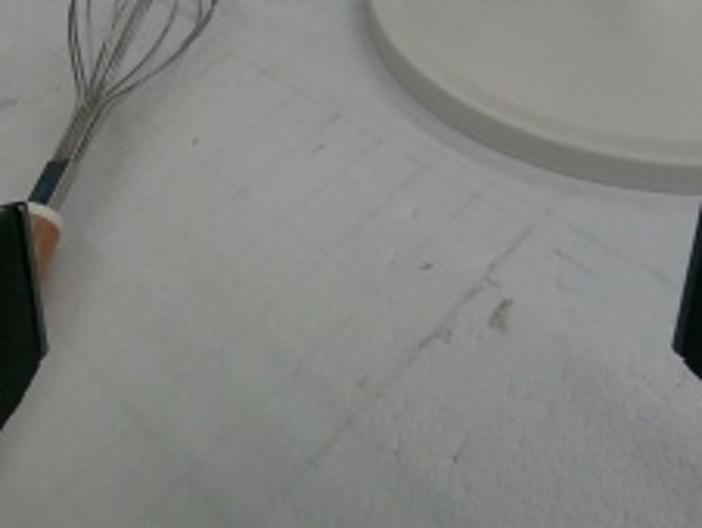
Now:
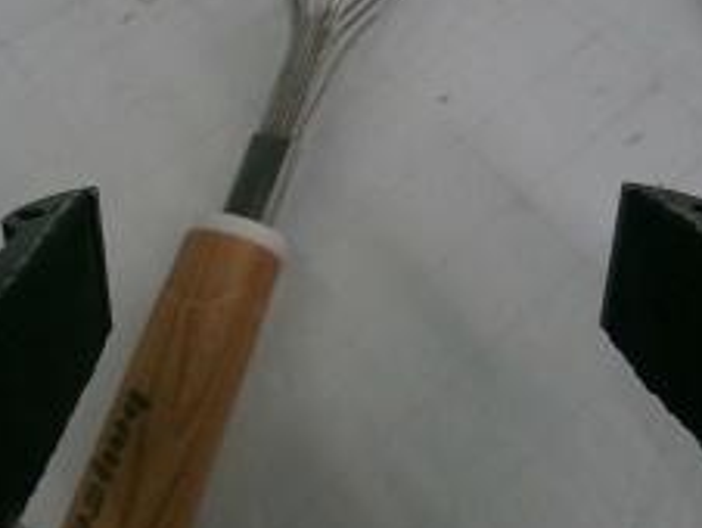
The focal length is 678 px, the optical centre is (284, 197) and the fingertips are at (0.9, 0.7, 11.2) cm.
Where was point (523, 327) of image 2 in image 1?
[237, 263]
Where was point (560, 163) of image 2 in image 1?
[269, 167]
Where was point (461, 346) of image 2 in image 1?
[194, 280]
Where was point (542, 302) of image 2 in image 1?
[251, 246]
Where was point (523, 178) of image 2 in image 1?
[243, 179]
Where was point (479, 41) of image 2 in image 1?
[221, 104]
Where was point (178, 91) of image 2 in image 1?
[14, 157]
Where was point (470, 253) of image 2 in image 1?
[206, 225]
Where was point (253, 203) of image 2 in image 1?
[42, 196]
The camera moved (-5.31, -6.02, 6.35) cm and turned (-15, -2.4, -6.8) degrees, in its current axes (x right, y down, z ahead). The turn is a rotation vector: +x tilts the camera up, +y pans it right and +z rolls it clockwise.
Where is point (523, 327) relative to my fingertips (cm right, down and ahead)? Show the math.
In image 1: (237, 263)
Lens distortion: small
With the camera's turn undone = (237, 263) rotated by (15, 2.4, 6.8) degrees = (268, 80)
Shift in x = 268 - 523 = -255 px
Pixels from centre = 268 - 284 = -16 px
Depth = (focal length * move right - pixels from centre * move ahead) / shift = (678 * (-5.31) - (-16) * 6.35) / (-255) = (-3600.18 - (-101.6)) / (-255) = -3498.58 / (-255) = 13.7 cm
Right of the camera = (x - centre x) * depth / focal length = (523 - 284) * 13.7 / 678 = 4.8 cm
Down from the camera = (y - centre y) * depth / focal length = (327 - 197) * 13.7 / 678 = 2.6 cm
Offset = (right, down, depth) - fingertips = (4.8, 2.6, 13.7) - (0.9, 0.7, 11.2) = (3.9, 1.9, 2.5) cm
Between the fingers? no
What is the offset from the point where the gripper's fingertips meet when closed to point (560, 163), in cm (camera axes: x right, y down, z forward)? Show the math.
In image 1: (269, 167)
Lens distortion: small
With the camera's turn undone = (269, 167) rotated by (15, 2.4, 6.8) degrees = (312, -17)
Shift in x = 312 - 560 = -248 px
Pixels from centre = 312 - 284 = 28 px
Depth = (focal length * move right - pixels from centre * move ahead) / shift = (678 * (-5.31) - 28 * 6.35) / (-248) = (-3600.18 - 177.8) / (-248) = -3777.98 / (-248) = 15.2 cm
Right of the camera = (x - centre x) * depth / focal length = (560 - 284) * 15.2 / 678 = 6.2 cm
Down from the camera = (y - centre y) * depth / focal length = (163 - 197) * 15.2 / 678 = -0.8 cm
Offset = (right, down, depth) - fingertips = (6.2, -0.8, 15.2) - (0.9, 0.7, 11.2) = (5.3, -1.5, 4.0) cm
Between the fingers? no
